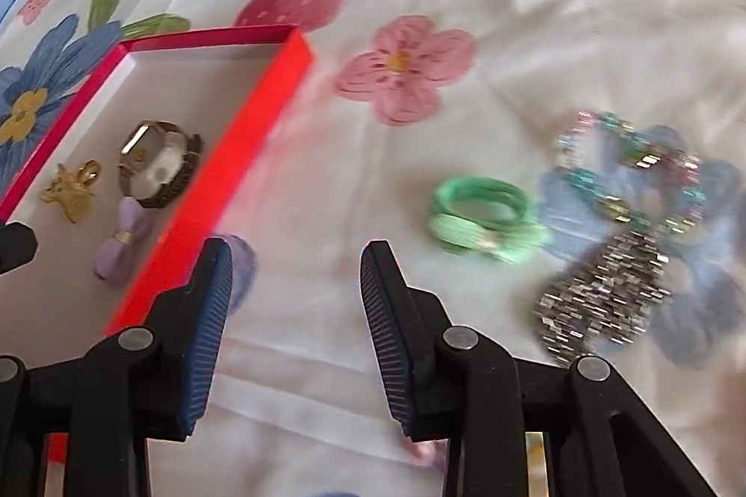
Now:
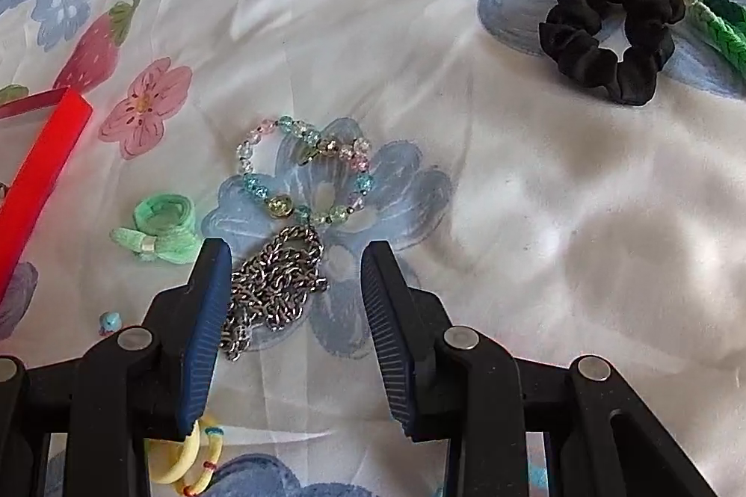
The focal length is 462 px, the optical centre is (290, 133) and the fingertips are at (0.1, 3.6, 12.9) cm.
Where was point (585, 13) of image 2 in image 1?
out of view
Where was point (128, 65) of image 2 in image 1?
[358, 15]
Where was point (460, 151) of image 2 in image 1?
out of view
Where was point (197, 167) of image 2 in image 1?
[505, 151]
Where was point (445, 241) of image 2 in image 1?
out of view
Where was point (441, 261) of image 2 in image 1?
out of view
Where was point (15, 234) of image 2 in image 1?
[217, 194]
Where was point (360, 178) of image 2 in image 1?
[691, 190]
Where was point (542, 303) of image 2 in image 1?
out of view
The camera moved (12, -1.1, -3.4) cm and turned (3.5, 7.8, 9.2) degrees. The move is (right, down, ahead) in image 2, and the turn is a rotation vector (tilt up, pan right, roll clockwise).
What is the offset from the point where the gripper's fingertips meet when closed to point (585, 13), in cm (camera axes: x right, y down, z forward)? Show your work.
In image 1: out of view, so can't triangulate
Depth by eye ≈ 15.8 cm
Right of the camera ≈ 12.2 cm
Down from the camera ≈ -5.0 cm
From the fingertips = (right, down, depth) − fingertips = (12.2, -5.0, 15.8) − (0.1, 3.6, 12.9) = (12.1, -8.6, 2.9) cm
Between the fingers? no
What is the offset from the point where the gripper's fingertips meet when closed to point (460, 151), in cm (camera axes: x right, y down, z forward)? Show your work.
In image 1: out of view, so can't triangulate
Depth by eye ≈ 17.6 cm
Right of the camera ≈ 6.8 cm
Down from the camera ≈ 0.7 cm
From the fingertips = (right, down, depth) − fingertips = (6.8, 0.7, 17.6) − (0.1, 3.6, 12.9) = (6.7, -2.9, 4.7) cm
Between the fingers? no
